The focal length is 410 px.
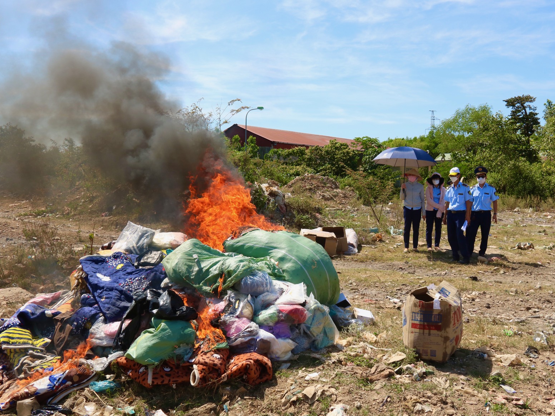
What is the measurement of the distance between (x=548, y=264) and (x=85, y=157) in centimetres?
1061

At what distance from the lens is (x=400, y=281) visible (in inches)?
249

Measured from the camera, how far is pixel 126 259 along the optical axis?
4621 mm

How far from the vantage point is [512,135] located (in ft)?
59.5

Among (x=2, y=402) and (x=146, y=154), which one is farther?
(x=146, y=154)

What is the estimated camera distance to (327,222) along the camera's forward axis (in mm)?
11603

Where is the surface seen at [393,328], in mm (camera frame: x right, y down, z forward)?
(1196, 1236, 4222)

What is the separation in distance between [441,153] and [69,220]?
3300cm

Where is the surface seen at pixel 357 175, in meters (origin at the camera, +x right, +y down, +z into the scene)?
(2.71, -1.08, 13.84)

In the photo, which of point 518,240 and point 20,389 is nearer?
point 20,389

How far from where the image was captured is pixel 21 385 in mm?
3144

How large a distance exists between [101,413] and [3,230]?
744cm

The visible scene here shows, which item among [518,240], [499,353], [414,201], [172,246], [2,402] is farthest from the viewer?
[518,240]

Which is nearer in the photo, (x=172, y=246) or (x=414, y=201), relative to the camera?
(x=172, y=246)

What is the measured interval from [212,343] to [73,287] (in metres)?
1.98

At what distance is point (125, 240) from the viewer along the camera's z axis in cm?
521

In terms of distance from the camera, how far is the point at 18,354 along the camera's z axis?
3.45 m

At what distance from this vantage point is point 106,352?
11.6 feet

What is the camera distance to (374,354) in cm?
360

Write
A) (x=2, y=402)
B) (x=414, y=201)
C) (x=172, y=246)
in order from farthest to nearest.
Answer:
(x=414, y=201), (x=172, y=246), (x=2, y=402)

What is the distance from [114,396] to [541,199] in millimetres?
18230

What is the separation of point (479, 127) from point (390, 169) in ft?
14.6

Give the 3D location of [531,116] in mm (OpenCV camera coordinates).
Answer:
(22446, -8060, 36487)
